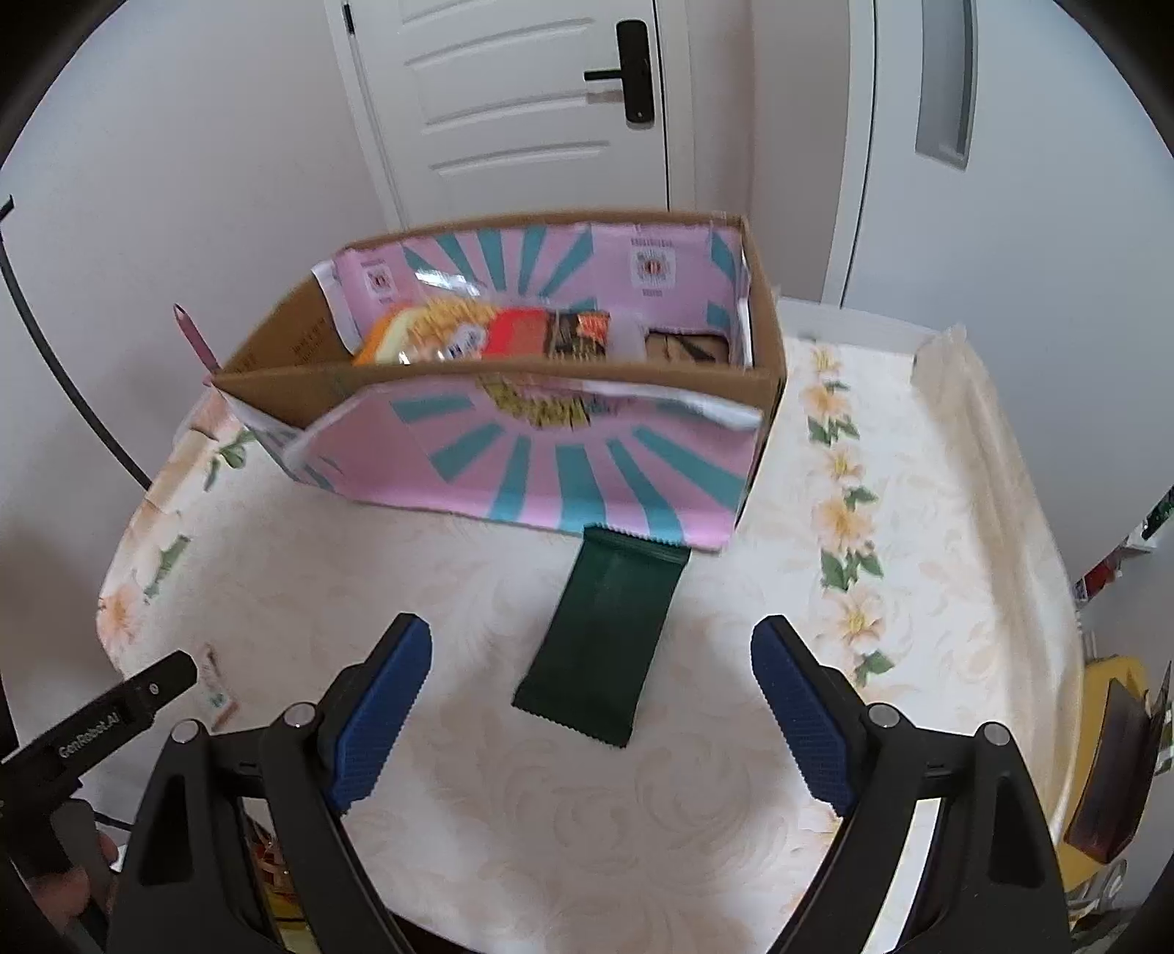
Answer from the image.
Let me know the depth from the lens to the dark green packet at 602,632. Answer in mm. approximately 192 mm
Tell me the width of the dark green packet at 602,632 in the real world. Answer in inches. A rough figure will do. approximately 2 in
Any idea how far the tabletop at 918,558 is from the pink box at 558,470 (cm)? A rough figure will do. approximately 20 cm
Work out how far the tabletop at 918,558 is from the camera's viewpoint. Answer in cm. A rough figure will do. approximately 20 cm
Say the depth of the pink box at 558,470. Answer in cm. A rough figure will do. approximately 20 cm
